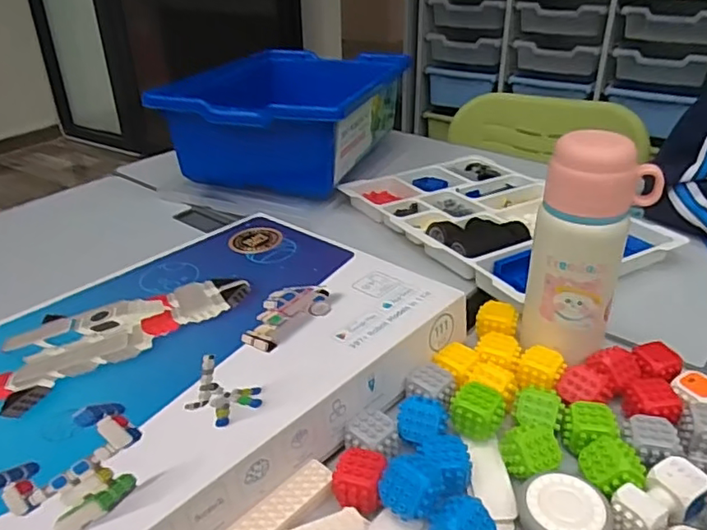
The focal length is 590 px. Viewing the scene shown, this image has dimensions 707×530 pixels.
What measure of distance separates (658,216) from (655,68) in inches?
56.39

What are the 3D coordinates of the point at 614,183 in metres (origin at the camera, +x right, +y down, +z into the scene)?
(0.201, -0.062, 0.453)

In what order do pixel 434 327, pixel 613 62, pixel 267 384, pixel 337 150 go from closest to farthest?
pixel 267 384
pixel 434 327
pixel 337 150
pixel 613 62

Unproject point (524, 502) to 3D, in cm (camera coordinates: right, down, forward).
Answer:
(11.4, 15.8, 39.2)

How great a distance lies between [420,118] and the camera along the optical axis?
2.48 m

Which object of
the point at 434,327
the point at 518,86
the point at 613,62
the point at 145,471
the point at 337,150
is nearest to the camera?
the point at 145,471

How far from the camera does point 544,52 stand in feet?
6.97

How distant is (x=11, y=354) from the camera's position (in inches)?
19.21

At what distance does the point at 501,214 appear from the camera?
2.483ft

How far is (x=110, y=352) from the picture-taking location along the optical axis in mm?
485

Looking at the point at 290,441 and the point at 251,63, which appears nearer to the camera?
the point at 290,441

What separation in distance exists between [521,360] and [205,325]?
0.28 m

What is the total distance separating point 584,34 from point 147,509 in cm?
210.6

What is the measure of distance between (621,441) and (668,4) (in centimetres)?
188.1

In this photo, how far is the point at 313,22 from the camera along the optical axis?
211.0 centimetres

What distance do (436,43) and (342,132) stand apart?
168.3 cm

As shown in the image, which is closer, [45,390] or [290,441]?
[290,441]

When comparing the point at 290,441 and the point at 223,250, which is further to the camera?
the point at 223,250

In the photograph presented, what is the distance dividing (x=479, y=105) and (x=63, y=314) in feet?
3.35

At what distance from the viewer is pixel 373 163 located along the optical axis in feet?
3.43

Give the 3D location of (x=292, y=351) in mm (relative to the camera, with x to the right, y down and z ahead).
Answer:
(-50, 70, 477)

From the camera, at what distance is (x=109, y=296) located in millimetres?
571

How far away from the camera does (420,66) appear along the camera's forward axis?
7.804ft
